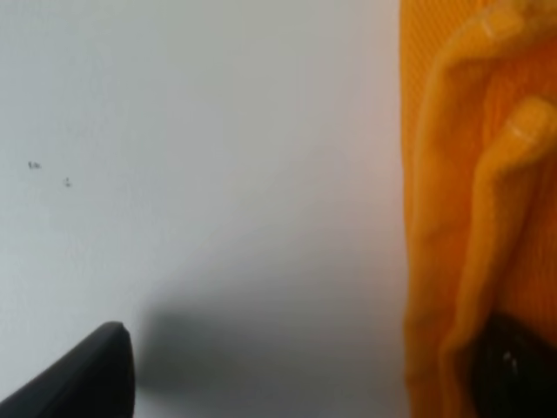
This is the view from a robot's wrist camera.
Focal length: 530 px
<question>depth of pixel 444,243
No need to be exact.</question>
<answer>About 12 cm from the camera.</answer>
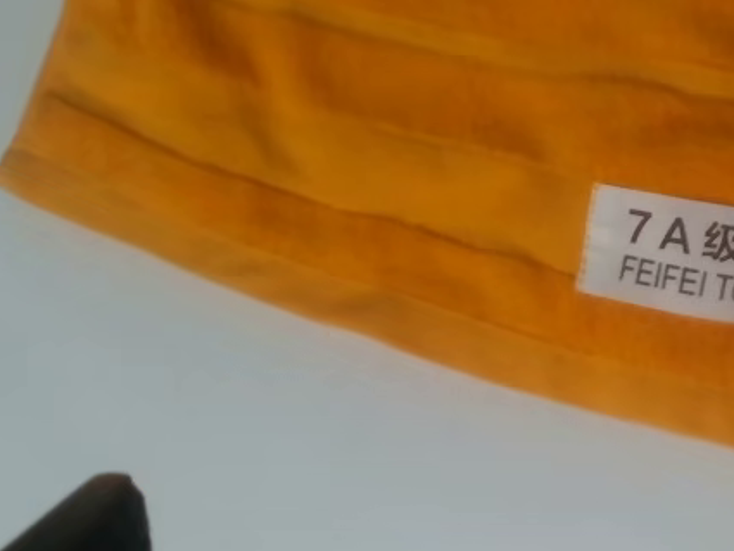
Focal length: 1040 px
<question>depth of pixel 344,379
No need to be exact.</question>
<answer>About 32 cm from the camera.</answer>
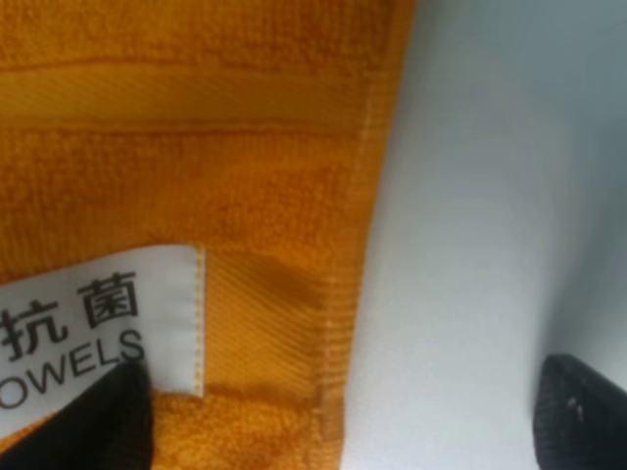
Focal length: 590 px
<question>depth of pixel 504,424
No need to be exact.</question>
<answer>About 13 cm from the camera.</answer>
